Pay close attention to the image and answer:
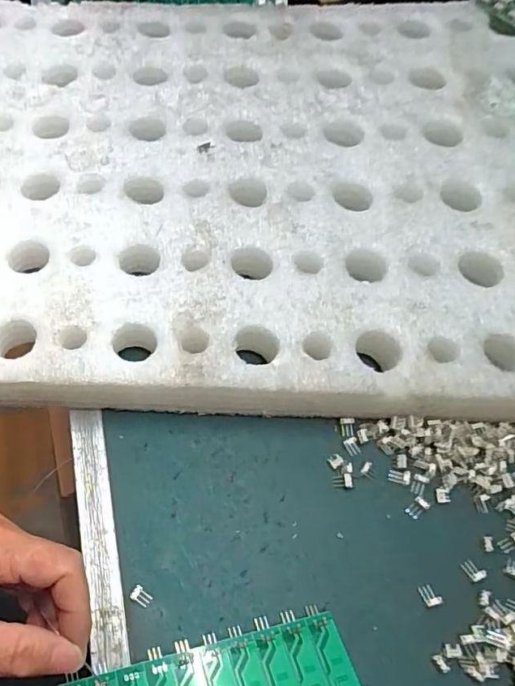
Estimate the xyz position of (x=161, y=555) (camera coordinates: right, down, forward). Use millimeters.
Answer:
(-54, 117, 245)

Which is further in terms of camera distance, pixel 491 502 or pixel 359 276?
pixel 359 276

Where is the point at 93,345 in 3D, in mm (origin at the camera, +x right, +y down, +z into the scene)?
(-97, 3, 271)

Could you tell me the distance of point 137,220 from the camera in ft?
1.079

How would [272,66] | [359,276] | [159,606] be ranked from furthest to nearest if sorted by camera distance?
[272,66], [359,276], [159,606]

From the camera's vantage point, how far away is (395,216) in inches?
14.51

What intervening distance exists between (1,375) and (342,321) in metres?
0.199

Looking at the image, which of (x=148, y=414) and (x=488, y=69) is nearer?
(x=148, y=414)

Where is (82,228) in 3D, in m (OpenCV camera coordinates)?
(-0.118, -0.070, 0.317)

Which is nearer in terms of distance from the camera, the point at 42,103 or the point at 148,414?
the point at 148,414

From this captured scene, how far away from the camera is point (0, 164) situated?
1.103 ft

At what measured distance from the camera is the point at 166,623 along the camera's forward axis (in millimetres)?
225

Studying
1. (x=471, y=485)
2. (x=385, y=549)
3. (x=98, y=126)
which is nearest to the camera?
(x=385, y=549)

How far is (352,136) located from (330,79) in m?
0.062

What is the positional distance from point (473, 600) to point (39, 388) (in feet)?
0.842

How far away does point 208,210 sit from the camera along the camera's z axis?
34.4cm

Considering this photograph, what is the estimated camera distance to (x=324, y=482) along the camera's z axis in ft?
0.942

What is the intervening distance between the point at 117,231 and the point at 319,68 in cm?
22.8

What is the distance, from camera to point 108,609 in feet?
0.724

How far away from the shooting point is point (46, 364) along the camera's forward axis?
0.844ft

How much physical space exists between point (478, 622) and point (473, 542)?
0.135ft

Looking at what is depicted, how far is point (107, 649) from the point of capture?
8.27 inches

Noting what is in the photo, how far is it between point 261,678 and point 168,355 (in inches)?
6.80
